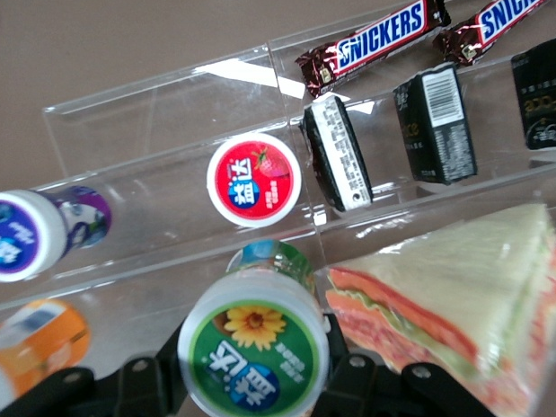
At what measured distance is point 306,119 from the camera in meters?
0.23

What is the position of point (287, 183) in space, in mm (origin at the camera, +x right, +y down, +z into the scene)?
(6, -14, 199)

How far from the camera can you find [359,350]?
4.51 inches

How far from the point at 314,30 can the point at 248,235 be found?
220 millimetres

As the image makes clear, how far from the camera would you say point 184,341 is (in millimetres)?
119

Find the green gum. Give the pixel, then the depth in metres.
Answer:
[254,350], 0.117 metres

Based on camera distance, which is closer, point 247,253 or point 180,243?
point 247,253

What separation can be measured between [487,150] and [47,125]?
1.504ft

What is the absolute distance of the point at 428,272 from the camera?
0.546ft

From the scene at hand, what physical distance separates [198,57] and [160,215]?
16.9 centimetres

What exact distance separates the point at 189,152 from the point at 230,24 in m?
0.14

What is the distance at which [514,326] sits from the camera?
13.2cm

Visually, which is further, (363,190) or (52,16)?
(52,16)

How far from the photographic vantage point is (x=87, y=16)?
14.01 inches

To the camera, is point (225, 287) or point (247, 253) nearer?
point (225, 287)

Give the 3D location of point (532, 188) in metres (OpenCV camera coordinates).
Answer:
(0.255, -0.020, 0.339)

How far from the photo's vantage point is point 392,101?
0.35 meters

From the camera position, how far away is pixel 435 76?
213 millimetres
